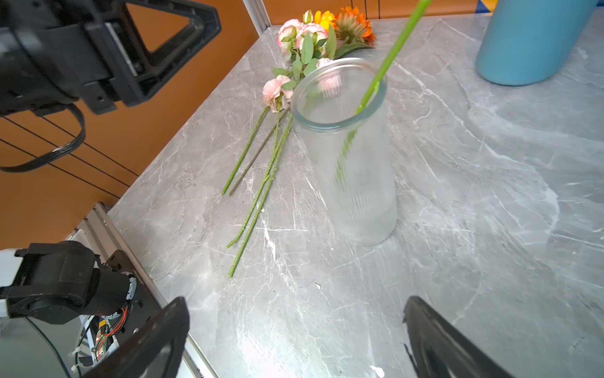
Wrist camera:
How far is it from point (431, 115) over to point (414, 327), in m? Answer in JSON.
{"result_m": 0.348}

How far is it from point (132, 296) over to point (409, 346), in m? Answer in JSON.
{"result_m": 0.424}

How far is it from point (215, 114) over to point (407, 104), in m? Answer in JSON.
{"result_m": 0.461}

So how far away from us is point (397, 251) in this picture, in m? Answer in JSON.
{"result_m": 0.277}

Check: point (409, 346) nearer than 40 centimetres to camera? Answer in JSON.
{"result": true}

